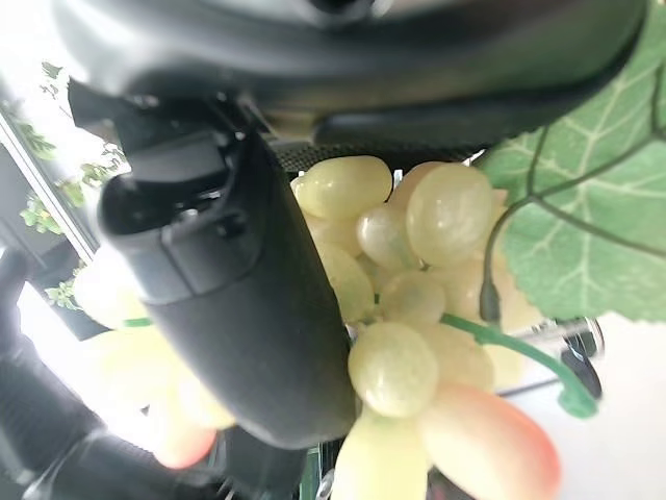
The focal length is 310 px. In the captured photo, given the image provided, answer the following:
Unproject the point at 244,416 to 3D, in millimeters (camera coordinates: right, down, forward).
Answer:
(-22, 38, 78)

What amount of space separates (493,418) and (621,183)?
0.07 meters

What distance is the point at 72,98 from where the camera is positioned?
0.05m

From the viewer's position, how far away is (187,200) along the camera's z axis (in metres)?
0.06

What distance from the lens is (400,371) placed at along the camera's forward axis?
0.08 metres

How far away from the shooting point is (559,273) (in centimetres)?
9.5

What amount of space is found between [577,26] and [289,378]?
82mm

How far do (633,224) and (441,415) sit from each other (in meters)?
0.07

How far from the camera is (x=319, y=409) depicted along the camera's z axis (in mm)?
82

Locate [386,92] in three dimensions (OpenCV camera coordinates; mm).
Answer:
(9, -28, 51)

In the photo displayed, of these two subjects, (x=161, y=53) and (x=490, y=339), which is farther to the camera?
(x=490, y=339)

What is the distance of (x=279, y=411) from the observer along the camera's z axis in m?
0.08

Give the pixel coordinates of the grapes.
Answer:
(416, 282)

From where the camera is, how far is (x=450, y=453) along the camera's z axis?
0.08m

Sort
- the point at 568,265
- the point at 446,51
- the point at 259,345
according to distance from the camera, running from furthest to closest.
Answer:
1. the point at 568,265
2. the point at 259,345
3. the point at 446,51

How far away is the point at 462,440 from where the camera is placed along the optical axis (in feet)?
0.26

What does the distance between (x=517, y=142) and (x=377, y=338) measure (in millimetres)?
67

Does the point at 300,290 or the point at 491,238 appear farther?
the point at 491,238
